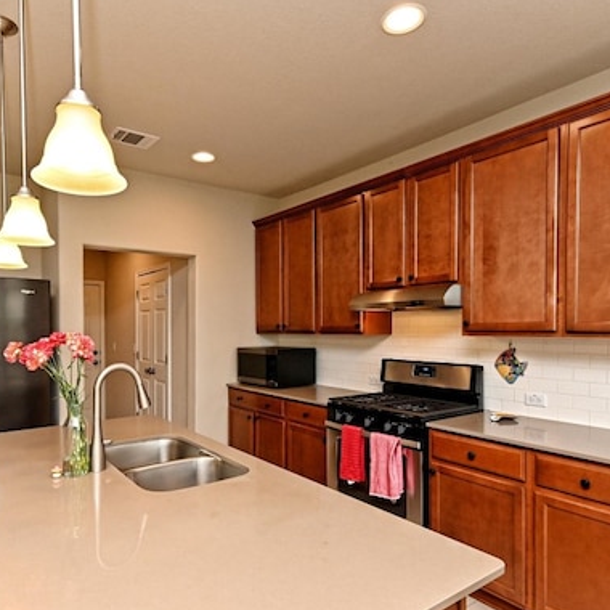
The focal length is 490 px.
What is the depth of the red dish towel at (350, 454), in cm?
308.0
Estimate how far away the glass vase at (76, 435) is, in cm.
187.2
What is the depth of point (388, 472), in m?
2.852
